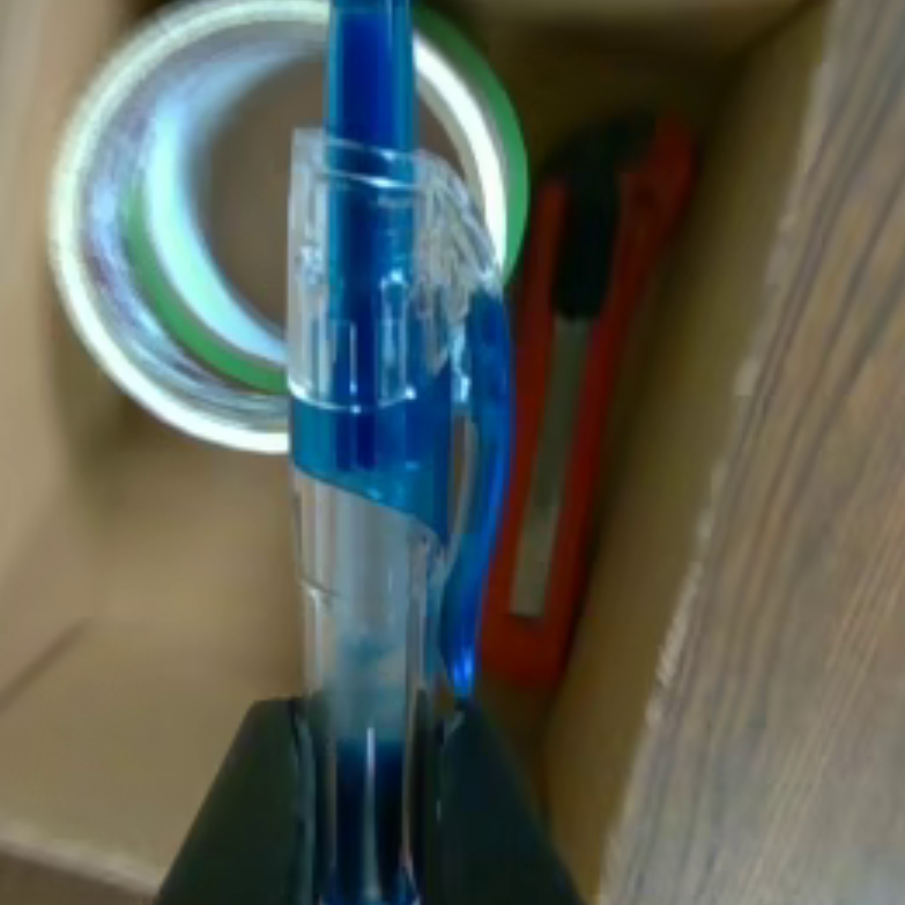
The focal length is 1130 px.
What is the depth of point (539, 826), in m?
0.070
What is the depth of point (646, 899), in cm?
30.5
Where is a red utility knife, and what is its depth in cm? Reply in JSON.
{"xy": [622, 168], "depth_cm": 27.5}
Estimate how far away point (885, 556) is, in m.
0.287
